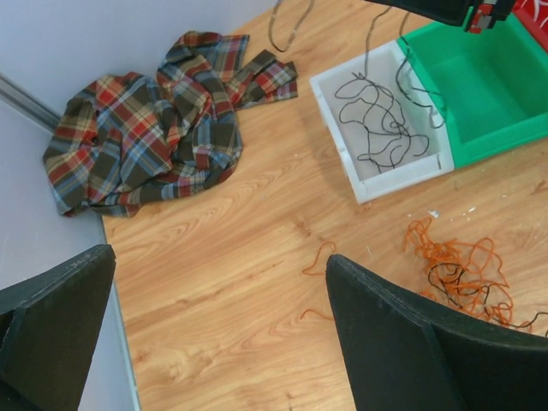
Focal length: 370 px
Q1. Work out how far left or right the white plastic bin near (373, 181) is from the claw. Report lengths in centimeters. Reply in plain English.
A1. To be in line with the white plastic bin near (373, 181), the fingertips should slide 19.0 centimeters to the right.

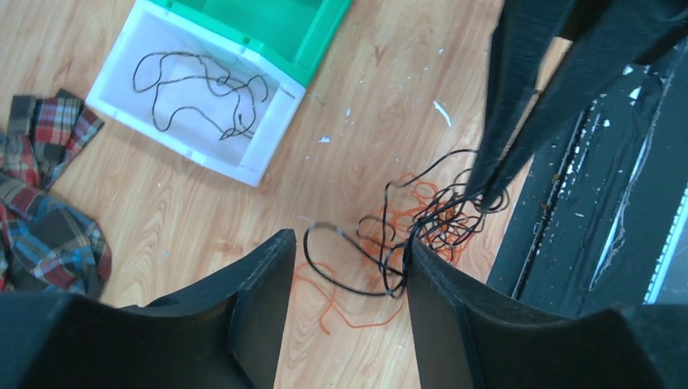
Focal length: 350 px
Q2. Work out how far left or right the plaid cloth near (56, 257) is from the claw. Report lengths in centimeters. Reply in plain English.
A2. To be in line with the plaid cloth near (56, 257), the fingertips should slide 34.3 centimeters to the left.

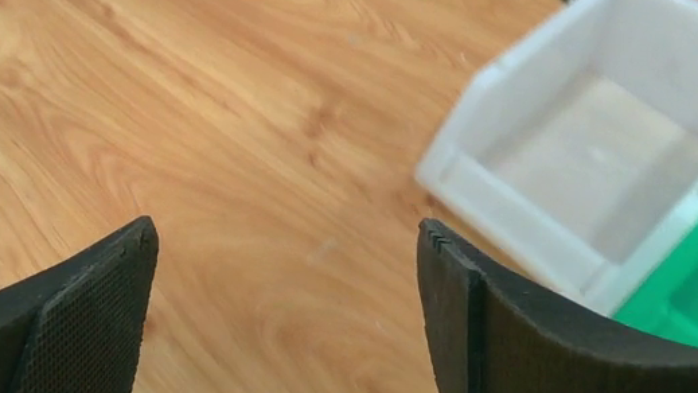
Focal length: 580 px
Q3. Work out how far left or right the white plastic bin near (607, 125) is from the claw. Report lengths in centimeters. Reply in plain English.
A3. To be in line with the white plastic bin near (607, 125), the fingertips should slide 19.7 centimeters to the right.

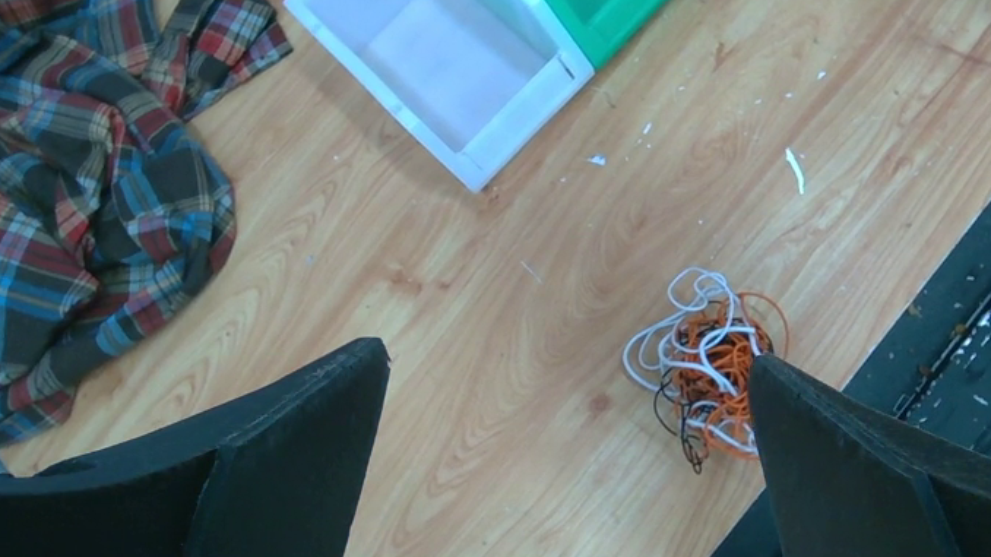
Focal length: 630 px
Q4. Work out how far left or right the white plastic bin near (450, 40) is from the claw. Report lengths in centimeters. Reply in plain English.
A4. To be in line with the white plastic bin near (450, 40), the fingertips should slide 9.8 centimeters to the left.

